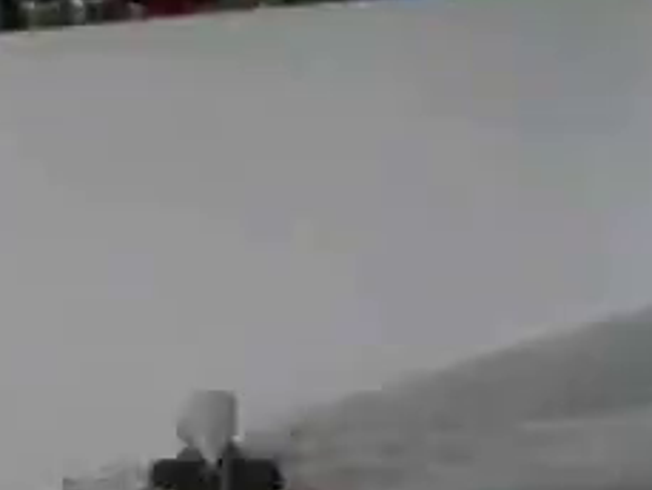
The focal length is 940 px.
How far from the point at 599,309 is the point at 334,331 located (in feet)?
0.35

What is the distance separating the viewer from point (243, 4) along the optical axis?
4.670 feet

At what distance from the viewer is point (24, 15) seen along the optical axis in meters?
1.29

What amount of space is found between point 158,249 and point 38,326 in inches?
2.74

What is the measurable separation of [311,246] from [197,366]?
92 millimetres

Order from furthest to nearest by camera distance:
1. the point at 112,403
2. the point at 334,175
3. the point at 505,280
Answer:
1. the point at 334,175
2. the point at 505,280
3. the point at 112,403

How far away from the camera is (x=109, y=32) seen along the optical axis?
0.58 m

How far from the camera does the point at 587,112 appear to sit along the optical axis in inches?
21.37

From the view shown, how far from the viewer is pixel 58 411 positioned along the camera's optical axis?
1.000ft

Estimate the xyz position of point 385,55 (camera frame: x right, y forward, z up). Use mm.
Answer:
(34, 590, 116)

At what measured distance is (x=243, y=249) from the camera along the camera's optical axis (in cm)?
39.9

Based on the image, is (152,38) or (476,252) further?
(152,38)

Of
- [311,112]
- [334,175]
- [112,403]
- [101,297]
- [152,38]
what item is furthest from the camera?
[152,38]

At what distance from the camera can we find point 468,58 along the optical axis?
0.60m

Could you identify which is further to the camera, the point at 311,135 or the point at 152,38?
the point at 152,38

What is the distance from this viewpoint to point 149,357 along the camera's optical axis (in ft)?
1.10

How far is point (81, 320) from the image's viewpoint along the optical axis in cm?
34.6

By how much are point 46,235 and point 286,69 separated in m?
0.22

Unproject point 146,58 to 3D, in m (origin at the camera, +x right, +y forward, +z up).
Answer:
(-0.109, 0.556, 0.112)

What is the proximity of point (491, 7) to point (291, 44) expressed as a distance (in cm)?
16.4

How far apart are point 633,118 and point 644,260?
14.6 cm

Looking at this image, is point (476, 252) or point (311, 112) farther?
point (311, 112)

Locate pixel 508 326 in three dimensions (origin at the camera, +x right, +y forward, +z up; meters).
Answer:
(0.067, 0.374, -0.031)
